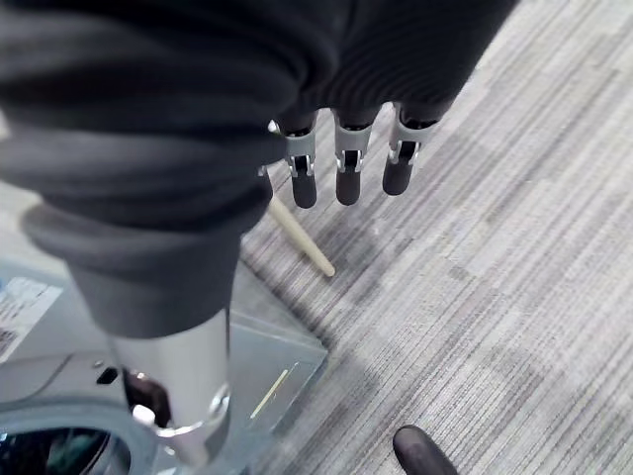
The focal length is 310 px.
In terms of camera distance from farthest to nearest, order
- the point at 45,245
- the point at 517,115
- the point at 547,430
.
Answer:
the point at 517,115 → the point at 547,430 → the point at 45,245

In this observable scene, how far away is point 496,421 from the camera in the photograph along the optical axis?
0.49 m

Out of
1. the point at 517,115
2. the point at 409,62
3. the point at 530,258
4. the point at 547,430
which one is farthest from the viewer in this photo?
the point at 517,115

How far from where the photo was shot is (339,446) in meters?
0.56

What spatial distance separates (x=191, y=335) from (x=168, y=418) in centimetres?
2.1

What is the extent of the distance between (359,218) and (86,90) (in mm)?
684

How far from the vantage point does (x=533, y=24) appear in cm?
73.5

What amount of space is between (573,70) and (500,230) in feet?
1.32

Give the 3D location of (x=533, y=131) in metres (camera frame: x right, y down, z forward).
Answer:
(0.472, -0.247, 0.636)

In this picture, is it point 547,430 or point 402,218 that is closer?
point 547,430

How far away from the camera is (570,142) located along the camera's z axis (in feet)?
1.97

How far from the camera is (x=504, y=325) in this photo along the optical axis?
0.53m

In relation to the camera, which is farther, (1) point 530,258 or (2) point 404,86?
(1) point 530,258

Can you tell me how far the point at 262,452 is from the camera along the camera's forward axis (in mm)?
599

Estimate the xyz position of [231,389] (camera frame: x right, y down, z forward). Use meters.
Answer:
(-0.089, 0.174, 0.398)

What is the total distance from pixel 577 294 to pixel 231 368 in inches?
21.94

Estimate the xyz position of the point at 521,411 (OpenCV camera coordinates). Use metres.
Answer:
(0.340, 0.245, 0.483)

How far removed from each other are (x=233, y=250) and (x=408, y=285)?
595 mm

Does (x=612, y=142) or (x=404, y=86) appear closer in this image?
(x=404, y=86)

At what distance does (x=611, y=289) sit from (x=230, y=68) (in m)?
0.68

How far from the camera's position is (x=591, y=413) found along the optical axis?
452 millimetres

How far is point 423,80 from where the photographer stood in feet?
0.28

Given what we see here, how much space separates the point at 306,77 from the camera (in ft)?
0.21
